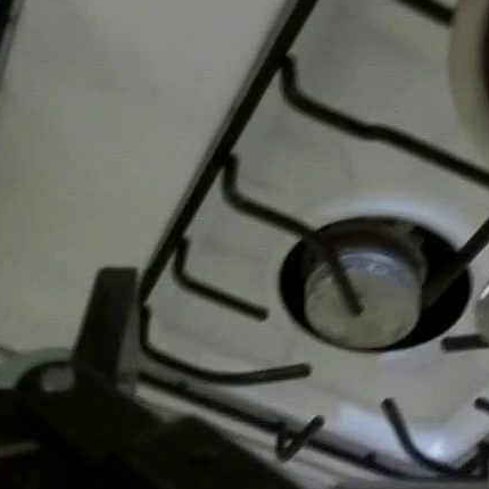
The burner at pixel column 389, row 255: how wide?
I'd put it at 0.096 metres.
